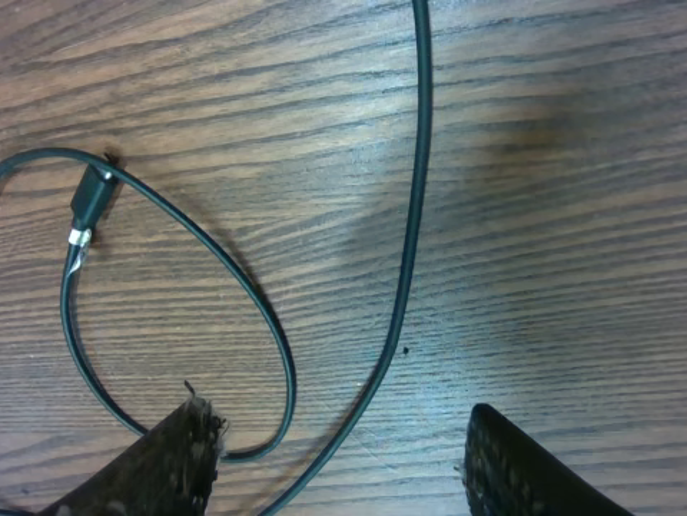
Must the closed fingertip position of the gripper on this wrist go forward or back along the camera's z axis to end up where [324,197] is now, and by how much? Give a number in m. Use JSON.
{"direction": "forward", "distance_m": 0.063}

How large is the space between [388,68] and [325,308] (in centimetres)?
8.6

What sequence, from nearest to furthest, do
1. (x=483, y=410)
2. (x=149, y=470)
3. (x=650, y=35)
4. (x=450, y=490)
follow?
(x=149, y=470)
(x=483, y=410)
(x=650, y=35)
(x=450, y=490)

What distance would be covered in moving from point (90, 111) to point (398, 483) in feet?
0.62

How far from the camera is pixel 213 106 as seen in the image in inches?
6.13

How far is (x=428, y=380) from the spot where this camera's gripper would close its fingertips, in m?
0.09

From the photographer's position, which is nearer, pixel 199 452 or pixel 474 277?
pixel 199 452

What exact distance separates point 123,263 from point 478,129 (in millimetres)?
144

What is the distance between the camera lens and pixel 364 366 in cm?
17.8

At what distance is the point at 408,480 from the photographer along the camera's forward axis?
0.19m

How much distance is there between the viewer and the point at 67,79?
165mm

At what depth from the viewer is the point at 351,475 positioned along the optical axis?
0.20m

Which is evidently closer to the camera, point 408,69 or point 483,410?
point 483,410

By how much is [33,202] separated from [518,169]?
185mm

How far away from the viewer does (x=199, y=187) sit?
16.8 cm

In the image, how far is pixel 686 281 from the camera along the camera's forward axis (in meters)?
0.14

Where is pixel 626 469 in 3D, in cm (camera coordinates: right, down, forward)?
(10.3, 7.7, 16.8)

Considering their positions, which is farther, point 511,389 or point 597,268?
point 511,389

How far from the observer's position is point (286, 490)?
0.21m

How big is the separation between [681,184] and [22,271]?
24.9 cm

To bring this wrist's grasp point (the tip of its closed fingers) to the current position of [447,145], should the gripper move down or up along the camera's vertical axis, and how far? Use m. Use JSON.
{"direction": "up", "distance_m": 0.069}

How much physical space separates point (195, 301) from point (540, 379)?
0.437 ft

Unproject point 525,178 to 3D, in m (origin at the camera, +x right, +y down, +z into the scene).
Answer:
(0.056, -0.024, 0.141)

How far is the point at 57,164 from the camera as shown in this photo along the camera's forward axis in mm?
178

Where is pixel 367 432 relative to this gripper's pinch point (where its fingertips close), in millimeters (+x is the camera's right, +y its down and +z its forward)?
(9, 37, 95)

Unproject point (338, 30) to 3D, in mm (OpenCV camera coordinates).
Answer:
(-1, -68, 139)

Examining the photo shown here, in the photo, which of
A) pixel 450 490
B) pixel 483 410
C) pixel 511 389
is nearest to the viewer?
pixel 483 410
